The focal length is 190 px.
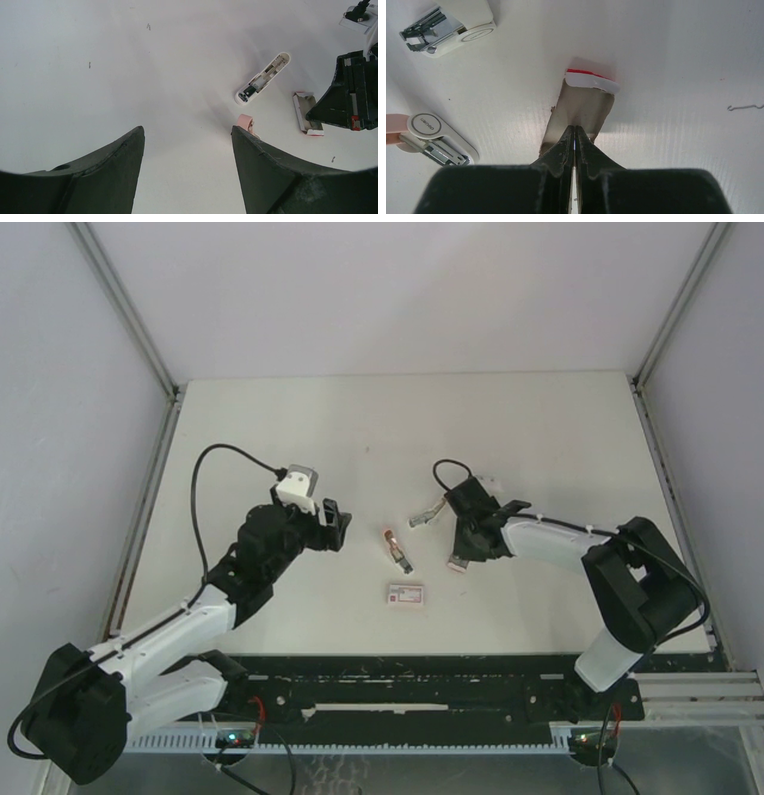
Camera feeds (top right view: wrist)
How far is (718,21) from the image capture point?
109mm

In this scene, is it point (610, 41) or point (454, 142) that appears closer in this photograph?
point (610, 41)

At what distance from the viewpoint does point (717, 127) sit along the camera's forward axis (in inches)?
5.30

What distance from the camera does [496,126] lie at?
6.39 inches

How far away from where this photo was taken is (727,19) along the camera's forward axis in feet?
0.35

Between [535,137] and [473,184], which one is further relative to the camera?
[535,137]

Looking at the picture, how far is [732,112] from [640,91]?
0.207 feet

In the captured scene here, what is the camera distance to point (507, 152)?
0.17 metres

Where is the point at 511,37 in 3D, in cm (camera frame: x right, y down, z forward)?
(-4.4, -4.7, 13.0)

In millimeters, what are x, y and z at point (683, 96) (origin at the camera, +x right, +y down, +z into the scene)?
(72, -7, 129)

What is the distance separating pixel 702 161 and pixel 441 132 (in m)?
0.21

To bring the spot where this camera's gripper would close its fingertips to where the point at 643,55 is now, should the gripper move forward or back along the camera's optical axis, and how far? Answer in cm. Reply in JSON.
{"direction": "back", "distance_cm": 2.7}

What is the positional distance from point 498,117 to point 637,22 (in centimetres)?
12.5

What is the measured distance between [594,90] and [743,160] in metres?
0.12

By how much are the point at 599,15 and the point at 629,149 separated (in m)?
0.10

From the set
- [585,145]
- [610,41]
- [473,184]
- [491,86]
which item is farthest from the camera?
[491,86]

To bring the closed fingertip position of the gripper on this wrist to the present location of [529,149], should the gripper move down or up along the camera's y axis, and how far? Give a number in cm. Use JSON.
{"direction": "down", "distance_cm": 2.0}

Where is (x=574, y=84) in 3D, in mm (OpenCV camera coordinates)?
(-2, -16, 132)

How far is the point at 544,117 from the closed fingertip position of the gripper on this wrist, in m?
0.03

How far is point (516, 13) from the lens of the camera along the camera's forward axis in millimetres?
123

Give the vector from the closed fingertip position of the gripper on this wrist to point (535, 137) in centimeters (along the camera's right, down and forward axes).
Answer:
(-3.3, 0.8, 1.1)

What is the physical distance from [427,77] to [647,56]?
0.17 m

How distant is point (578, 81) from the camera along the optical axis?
131 mm

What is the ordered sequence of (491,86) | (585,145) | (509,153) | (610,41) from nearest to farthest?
(585,145)
(610,41)
(491,86)
(509,153)

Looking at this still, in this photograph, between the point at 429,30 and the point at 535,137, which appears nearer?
the point at 429,30

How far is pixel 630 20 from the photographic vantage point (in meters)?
0.12

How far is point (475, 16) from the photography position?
102 mm
